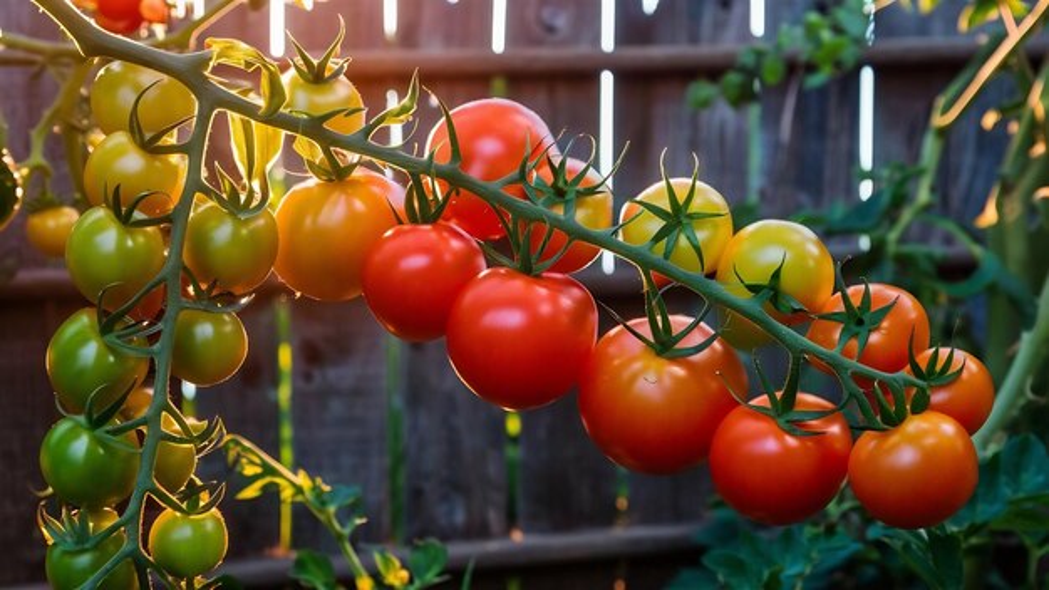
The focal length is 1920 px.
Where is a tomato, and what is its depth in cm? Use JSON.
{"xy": [657, 398], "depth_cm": 49.7}
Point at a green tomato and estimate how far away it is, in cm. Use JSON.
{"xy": [89, 364], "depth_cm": 47.6}
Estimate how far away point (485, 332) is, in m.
0.50
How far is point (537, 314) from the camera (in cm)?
49.7
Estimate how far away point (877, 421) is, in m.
0.48
